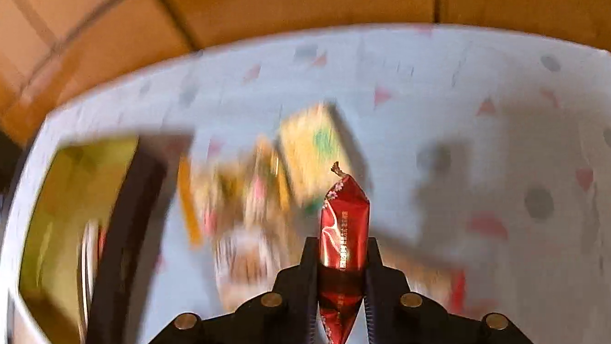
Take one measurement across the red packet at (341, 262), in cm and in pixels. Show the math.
Actual size ≈ 1.6 cm
Edge pixels: (319, 262), (365, 264)
Size in pixels = √((365 − 319)² + (264 − 262)²) = 46 px
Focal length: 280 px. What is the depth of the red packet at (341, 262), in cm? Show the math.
Distance = focal length × actual size ÷ size in pixels = 280 × 1.6 ÷ 46 = 9.7 cm
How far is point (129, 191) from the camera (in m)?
0.233
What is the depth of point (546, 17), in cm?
26.3
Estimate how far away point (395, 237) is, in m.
0.211
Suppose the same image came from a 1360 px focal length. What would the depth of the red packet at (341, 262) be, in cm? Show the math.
Distance = focal length × actual size ÷ size in pixels = 1360 × 1.6 ÷ 46 = 47.3 cm
